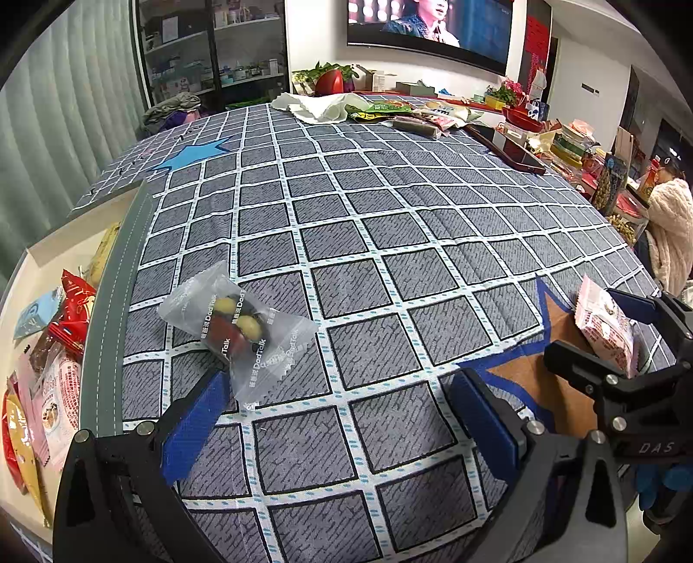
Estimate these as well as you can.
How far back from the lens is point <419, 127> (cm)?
33.2 centimetres
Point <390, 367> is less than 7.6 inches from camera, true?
yes
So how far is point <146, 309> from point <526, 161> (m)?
0.511 metres
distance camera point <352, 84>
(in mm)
1429 millimetres
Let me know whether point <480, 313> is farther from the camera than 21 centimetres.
no
